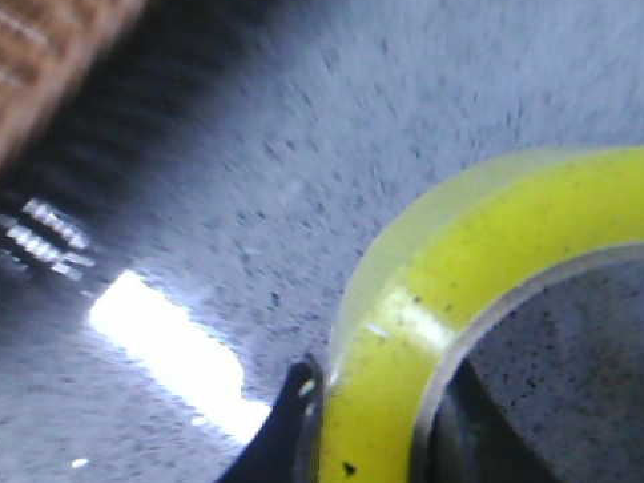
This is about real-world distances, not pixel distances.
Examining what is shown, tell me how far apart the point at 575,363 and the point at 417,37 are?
123mm

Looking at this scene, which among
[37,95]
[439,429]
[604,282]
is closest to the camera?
[439,429]

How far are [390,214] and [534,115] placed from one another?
2.36 inches

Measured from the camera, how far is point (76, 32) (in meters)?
0.169

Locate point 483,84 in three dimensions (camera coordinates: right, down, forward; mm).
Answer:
(56, -54, 222)

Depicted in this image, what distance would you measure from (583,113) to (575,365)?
8.4 centimetres

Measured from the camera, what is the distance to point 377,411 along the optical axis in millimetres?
107

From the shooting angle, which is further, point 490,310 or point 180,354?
point 180,354

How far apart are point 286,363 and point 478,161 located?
0.094m

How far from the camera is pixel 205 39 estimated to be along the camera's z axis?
23.4 cm

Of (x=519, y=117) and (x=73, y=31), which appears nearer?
(x=73, y=31)

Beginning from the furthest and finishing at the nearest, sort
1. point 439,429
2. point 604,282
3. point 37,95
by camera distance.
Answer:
point 604,282 → point 37,95 → point 439,429

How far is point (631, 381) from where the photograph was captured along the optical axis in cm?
20.6

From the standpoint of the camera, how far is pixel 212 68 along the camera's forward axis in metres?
0.232

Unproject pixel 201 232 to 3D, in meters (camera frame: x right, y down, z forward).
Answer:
(-0.041, -0.003, 0.226)

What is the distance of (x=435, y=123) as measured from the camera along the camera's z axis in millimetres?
222

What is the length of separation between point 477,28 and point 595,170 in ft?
0.463

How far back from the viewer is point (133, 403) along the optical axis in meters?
0.221

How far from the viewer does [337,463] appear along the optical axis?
0.355 feet

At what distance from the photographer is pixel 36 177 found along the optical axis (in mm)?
233

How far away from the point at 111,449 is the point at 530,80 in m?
0.187

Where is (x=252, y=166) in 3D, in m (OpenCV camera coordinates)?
(-0.024, -0.026, 0.227)

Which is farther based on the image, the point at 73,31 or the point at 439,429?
the point at 73,31
